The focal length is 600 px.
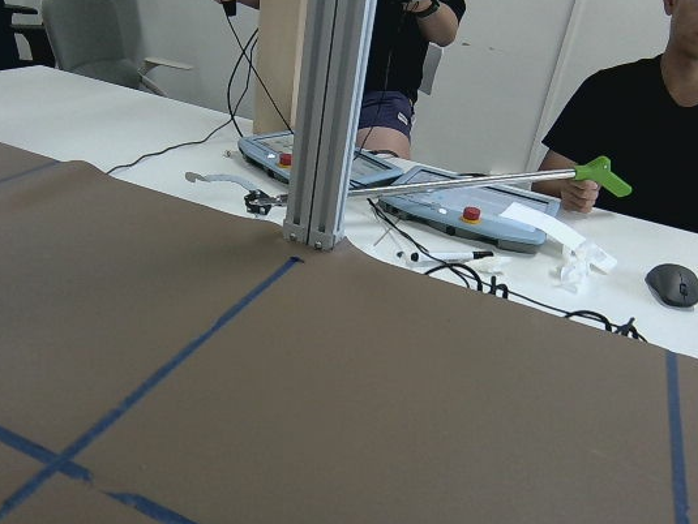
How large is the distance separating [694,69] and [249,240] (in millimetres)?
1116

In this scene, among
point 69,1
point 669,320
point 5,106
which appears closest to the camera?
point 669,320

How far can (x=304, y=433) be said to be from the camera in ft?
1.462

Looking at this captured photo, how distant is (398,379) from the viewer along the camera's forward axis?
51.6cm

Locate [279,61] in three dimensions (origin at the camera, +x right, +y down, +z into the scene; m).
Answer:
(-0.150, -0.433, 1.312)

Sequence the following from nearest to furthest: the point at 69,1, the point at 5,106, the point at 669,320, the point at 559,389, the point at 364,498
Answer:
the point at 364,498 → the point at 559,389 → the point at 669,320 → the point at 5,106 → the point at 69,1

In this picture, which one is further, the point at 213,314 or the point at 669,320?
the point at 669,320

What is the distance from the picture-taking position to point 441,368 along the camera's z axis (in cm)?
53.9

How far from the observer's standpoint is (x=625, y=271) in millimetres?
1006

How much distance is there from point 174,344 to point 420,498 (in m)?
0.245

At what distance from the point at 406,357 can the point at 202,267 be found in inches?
9.41

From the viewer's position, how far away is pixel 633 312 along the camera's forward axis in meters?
0.890

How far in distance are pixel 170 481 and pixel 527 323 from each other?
0.389 m

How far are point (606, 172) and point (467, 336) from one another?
714mm

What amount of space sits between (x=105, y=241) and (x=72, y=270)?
0.218 feet

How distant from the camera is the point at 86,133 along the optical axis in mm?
1259

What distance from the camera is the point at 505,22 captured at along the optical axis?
7.535 feet

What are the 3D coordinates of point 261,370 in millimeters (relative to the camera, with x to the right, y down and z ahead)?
(-73, 91, 502)

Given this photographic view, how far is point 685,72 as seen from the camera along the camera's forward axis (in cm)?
131.3

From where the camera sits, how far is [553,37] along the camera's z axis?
226.2cm

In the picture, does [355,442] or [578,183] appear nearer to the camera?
[355,442]

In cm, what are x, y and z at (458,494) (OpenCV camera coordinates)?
(7.6, 16.1, 41.5)

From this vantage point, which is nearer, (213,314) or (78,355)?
(78,355)
